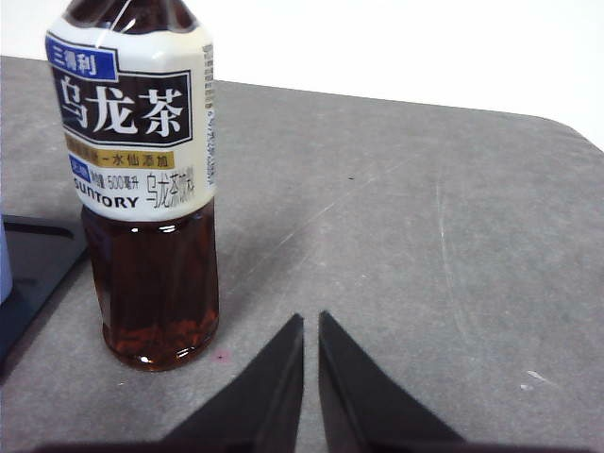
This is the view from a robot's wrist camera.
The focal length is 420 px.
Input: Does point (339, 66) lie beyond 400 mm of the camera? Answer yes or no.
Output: Yes.
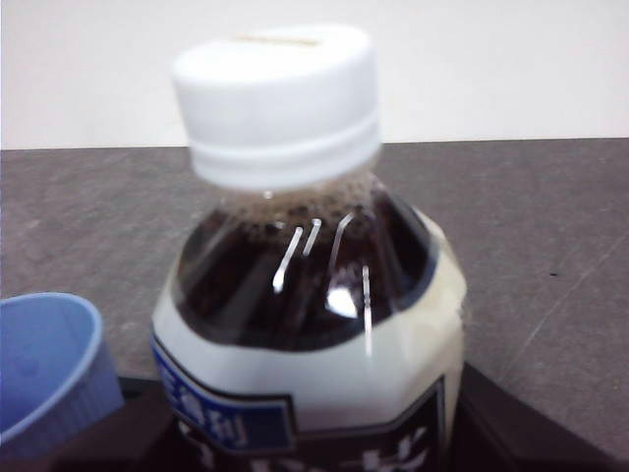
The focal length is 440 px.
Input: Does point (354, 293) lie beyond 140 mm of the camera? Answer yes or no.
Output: No.
